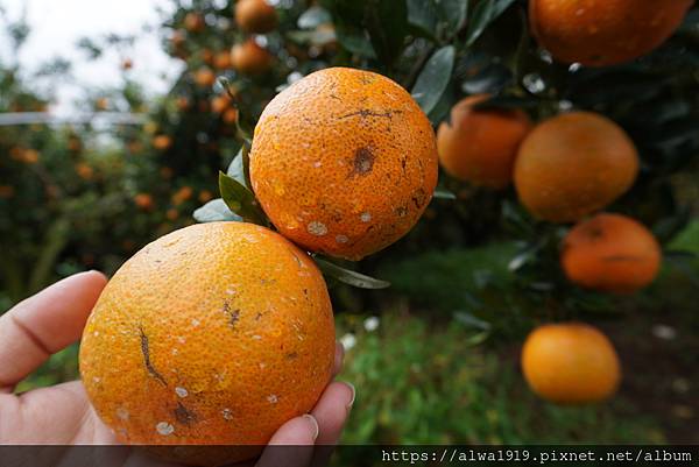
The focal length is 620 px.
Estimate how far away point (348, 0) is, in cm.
25.4
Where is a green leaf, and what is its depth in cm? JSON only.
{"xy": [350, 276], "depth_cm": 21.8}
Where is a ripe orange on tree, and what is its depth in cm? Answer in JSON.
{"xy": [209, 341], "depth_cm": 17.7}
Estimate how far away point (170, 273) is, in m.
0.182
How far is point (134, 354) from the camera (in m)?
0.178
